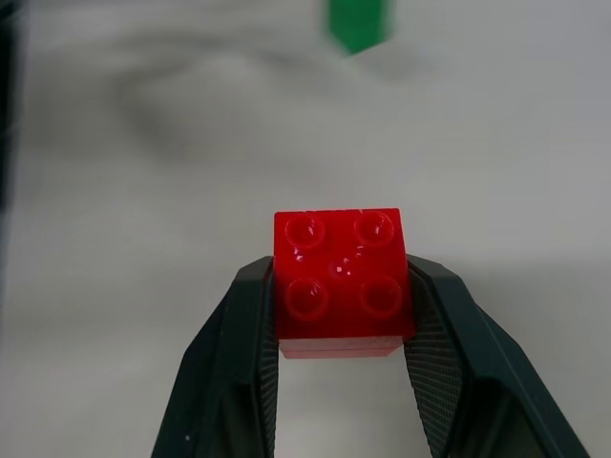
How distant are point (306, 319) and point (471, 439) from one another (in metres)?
0.036

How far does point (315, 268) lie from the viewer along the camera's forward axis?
0.084 m

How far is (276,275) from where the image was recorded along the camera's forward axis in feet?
0.275

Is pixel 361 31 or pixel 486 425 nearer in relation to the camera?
pixel 486 425

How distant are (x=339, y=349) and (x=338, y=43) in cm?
21.8

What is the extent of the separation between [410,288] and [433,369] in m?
0.018

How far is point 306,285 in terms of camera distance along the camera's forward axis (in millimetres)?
81

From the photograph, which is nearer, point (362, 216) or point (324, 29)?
point (362, 216)

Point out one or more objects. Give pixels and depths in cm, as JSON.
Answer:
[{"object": "red cube", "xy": [341, 281], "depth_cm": 8.2}]

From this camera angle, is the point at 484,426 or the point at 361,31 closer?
the point at 484,426

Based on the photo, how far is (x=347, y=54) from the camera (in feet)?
0.806

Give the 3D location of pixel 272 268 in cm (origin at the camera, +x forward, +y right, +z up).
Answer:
(8.6, -0.6, -0.9)

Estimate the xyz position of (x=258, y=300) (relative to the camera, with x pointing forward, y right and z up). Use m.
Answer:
(0.071, -0.008, -0.014)

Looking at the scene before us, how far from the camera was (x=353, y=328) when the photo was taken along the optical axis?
8.0cm

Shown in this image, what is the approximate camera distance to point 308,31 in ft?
0.846

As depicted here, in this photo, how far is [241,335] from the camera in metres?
0.064

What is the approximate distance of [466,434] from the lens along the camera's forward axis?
63 mm

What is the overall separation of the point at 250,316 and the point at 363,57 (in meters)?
0.223
